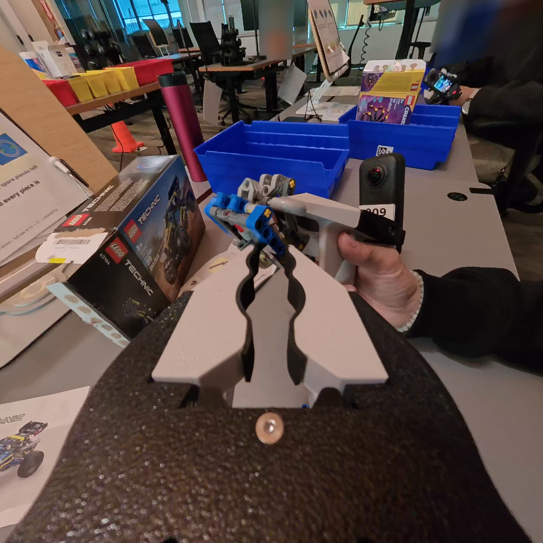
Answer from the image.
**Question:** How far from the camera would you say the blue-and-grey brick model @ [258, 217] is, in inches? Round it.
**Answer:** around 5 in

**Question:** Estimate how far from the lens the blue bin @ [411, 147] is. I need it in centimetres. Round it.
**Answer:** around 60 cm

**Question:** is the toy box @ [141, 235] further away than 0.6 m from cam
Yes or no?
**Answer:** no

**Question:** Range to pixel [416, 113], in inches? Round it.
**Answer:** around 28 in

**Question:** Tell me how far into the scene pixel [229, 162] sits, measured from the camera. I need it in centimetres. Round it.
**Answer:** around 47 cm

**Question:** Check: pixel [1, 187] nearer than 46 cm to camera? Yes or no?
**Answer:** yes

